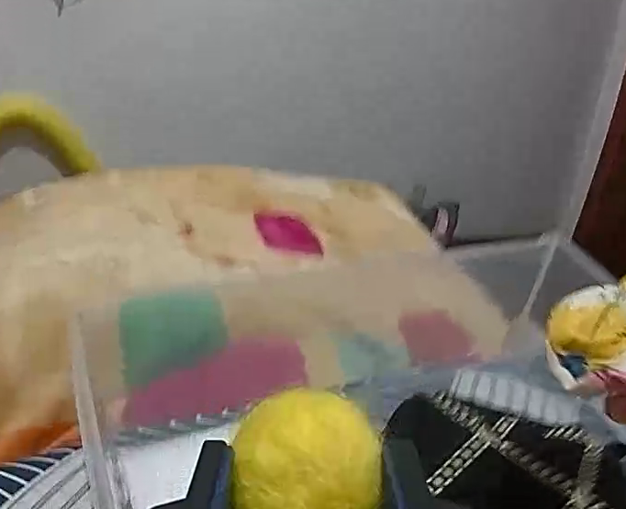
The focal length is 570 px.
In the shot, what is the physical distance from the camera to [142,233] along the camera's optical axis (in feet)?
2.031

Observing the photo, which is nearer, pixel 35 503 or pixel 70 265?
pixel 35 503

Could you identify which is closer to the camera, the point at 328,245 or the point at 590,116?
the point at 328,245

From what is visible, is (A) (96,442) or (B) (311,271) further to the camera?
(B) (311,271)

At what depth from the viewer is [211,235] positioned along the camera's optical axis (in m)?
0.705

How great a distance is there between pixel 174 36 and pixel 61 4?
0.307 metres

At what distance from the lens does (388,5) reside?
1540mm

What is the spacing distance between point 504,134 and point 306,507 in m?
2.058

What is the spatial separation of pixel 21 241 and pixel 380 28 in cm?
129.6

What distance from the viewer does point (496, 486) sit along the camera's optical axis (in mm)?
196

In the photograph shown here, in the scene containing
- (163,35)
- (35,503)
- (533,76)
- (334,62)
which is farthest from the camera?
(533,76)

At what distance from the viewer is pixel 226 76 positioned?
145.6 centimetres

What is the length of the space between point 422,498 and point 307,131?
160.5 cm

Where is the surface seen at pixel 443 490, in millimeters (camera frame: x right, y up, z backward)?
(51, -89, -198)

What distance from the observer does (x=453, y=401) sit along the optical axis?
230 mm

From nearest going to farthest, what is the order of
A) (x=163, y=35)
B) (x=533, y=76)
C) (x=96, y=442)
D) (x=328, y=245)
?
(x=96, y=442)
(x=328, y=245)
(x=163, y=35)
(x=533, y=76)

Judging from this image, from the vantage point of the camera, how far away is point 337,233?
2.652ft

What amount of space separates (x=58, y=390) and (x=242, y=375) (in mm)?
292

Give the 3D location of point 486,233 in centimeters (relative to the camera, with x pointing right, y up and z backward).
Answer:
(68.9, 9.1, -218.4)

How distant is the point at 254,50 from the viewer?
145.4 centimetres

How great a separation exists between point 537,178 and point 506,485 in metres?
2.171

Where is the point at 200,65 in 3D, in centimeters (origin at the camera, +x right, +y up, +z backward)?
(-29.2, 50.1, -141.2)

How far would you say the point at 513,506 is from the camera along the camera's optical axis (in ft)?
0.623
